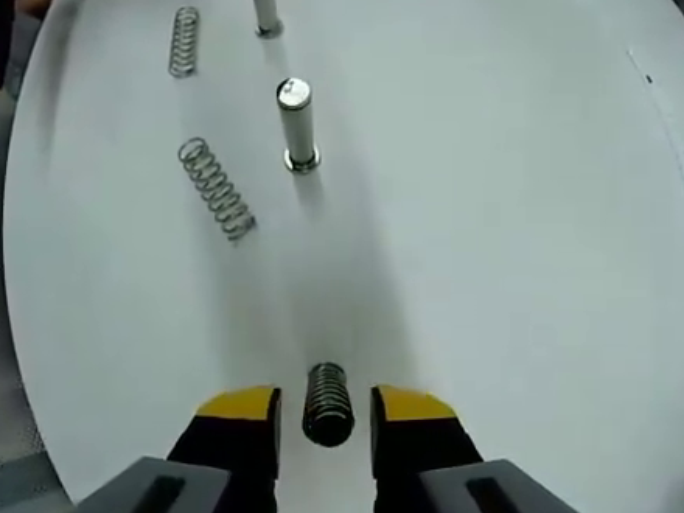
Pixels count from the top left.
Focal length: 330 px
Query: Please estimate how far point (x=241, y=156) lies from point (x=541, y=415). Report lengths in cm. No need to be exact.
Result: 22cm
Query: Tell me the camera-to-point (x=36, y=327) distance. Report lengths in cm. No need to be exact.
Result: 13cm
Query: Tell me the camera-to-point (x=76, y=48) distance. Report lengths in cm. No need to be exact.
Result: 15cm
